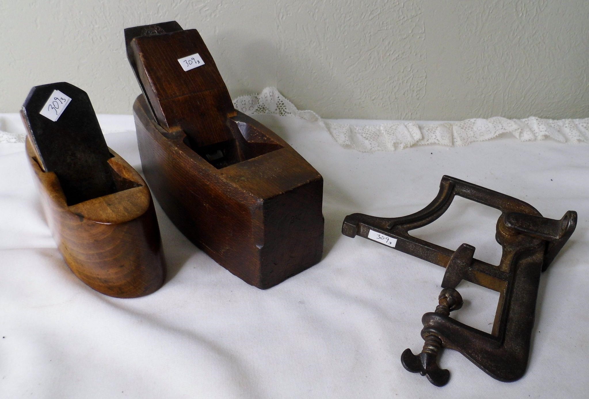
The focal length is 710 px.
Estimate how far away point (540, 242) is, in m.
0.473
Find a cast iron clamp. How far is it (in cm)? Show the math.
Position in the image: (460, 266)
Opposite edges: (453, 177), (500, 379)
Apparent span = √((500 − 453)² + (379 − 177)²) = 207 px
True span ≈ 13.4 cm
Distance = focal length × true span / apparent span = 710 × 13.4 / 207 = 46.0 cm
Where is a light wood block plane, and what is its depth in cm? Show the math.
Position in the image: (92, 195)
Opposite edges: (39, 86), (139, 296)
Apparent span = √((139 − 39)² + (296 − 86)²) = 233 px
True span ≈ 14.6 cm
Distance = focal length × true span / apparent span = 710 × 14.6 / 233 = 44.5 cm
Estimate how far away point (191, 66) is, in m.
0.510
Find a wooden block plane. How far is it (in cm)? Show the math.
Position in the image: (221, 162)
Opposite edges: (132, 28), (294, 273)
Apparent span = √((294 − 132)² + (273 − 28)²) = 294 px
True span ≈ 20.0 cm
Distance = focal length × true span / apparent span = 710 × 20.0 / 294 = 48.3 cm
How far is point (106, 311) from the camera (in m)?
0.450
